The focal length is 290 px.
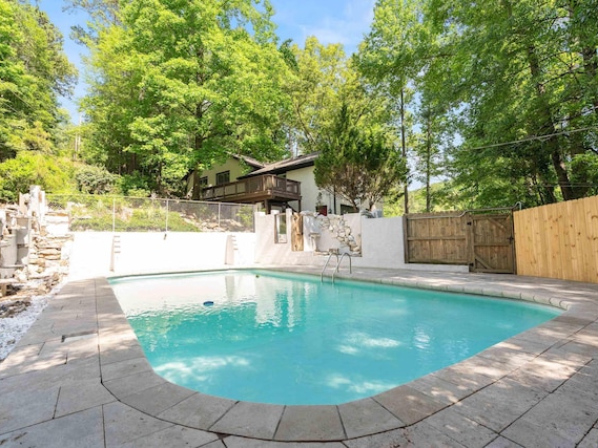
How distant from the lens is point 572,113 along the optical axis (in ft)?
28.3

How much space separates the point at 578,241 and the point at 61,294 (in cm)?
1047

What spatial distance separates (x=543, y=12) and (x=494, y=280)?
6.37 meters

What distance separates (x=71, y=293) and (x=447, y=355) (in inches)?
269

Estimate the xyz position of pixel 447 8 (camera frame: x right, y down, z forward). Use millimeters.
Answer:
(4773, -6970, 9708)

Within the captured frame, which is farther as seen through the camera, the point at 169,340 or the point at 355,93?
the point at 355,93

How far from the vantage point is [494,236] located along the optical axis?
8450mm

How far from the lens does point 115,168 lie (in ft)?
66.5

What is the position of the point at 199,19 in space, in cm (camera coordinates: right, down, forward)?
(-515, -1052, 1494)

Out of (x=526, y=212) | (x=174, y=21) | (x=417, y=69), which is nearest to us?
(x=526, y=212)

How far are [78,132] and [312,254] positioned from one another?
18410 millimetres

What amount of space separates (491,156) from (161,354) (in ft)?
31.9

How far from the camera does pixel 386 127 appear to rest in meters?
19.4

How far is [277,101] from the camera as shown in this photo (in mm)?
17029

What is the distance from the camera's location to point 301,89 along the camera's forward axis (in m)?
22.2

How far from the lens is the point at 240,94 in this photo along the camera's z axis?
15.2m

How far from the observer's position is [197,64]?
1522 cm

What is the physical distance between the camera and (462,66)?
945 centimetres

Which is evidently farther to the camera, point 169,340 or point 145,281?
point 145,281

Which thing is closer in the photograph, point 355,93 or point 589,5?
point 589,5

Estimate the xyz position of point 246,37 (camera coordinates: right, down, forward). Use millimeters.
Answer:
(-3076, -10844, 16979)

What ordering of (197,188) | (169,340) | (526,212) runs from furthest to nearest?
(197,188) > (526,212) > (169,340)

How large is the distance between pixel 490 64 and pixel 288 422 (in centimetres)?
956
